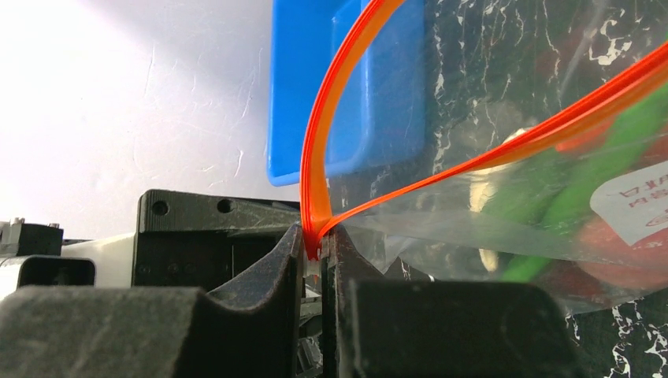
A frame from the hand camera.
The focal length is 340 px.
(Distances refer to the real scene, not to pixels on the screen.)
Query: Distance, the spot at pixel (318, 171) to the spot at pixel (574, 229)? No need to be exact.
Result: 23 cm
Query: Let me know the depth of the spot at pixel (213, 235). No need to be exact.
Result: 19 cm
Query: As seen in the photo, which lies farther from the camera: the spot at pixel (318, 171) or the spot at pixel (631, 276)?
Result: the spot at pixel (631, 276)
Query: Say which is more distant from the camera: the spot at pixel (22, 286) or the spot at pixel (636, 240).
Result: the spot at pixel (636, 240)
